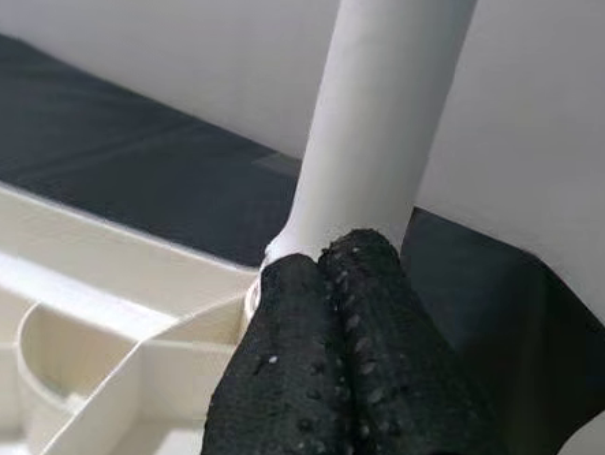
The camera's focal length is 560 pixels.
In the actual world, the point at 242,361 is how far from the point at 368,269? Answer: 2.4cm
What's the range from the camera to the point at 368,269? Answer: Depth: 8.2cm.
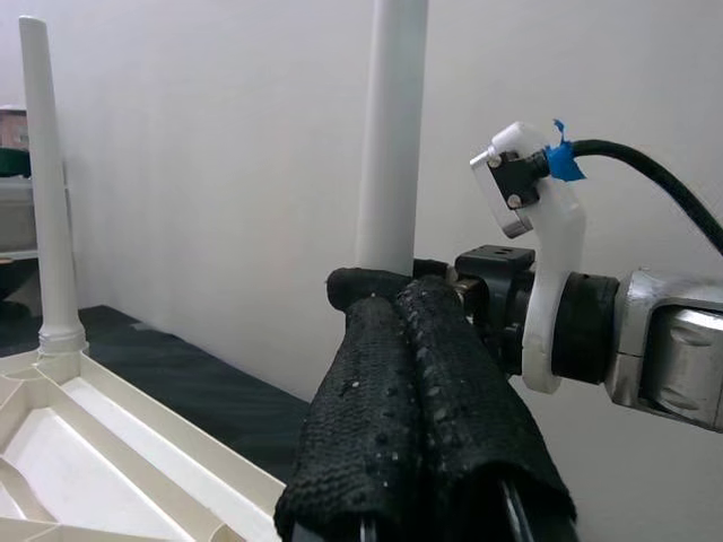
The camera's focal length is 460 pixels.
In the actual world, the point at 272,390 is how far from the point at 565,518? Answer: 73.0cm
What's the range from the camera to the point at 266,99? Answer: Depth: 70.3cm.
